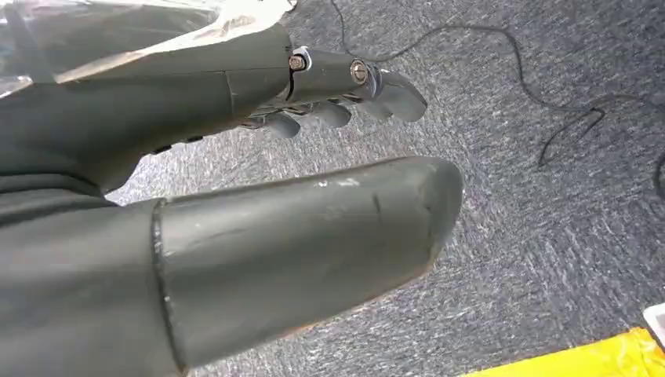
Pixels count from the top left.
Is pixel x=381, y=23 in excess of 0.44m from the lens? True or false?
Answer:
true
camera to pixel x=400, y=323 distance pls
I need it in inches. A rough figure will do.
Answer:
24in
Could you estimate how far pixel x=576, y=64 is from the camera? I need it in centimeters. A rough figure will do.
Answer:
56cm
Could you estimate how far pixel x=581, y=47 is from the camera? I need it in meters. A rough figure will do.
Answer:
0.56m
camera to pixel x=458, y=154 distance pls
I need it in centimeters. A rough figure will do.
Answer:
62cm
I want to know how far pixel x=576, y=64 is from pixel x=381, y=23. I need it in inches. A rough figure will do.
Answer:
16in
